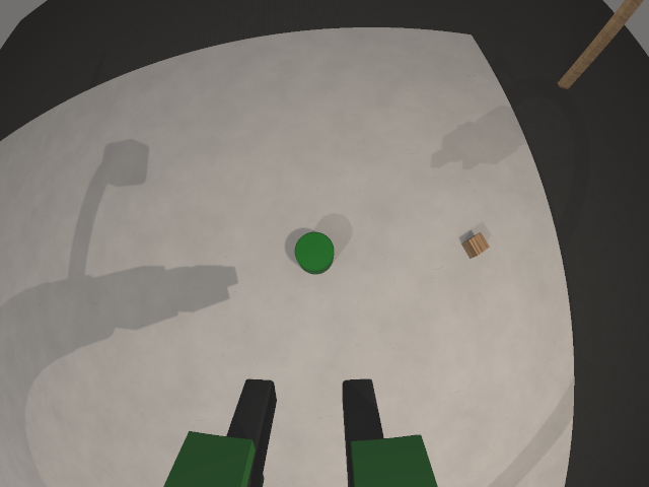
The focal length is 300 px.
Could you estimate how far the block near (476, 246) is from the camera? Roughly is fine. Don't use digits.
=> thirty-seven centimetres
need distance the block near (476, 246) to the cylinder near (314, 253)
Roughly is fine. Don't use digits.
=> twenty-two centimetres
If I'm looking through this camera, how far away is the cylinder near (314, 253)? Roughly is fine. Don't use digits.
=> thirty-five centimetres
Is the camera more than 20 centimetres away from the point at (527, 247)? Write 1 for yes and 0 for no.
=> 1
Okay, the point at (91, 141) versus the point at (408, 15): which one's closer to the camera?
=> the point at (91, 141)
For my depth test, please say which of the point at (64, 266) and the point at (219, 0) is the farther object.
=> the point at (219, 0)
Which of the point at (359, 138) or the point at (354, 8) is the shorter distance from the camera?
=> the point at (359, 138)
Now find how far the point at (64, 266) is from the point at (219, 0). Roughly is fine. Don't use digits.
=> one hundred ninety-two centimetres
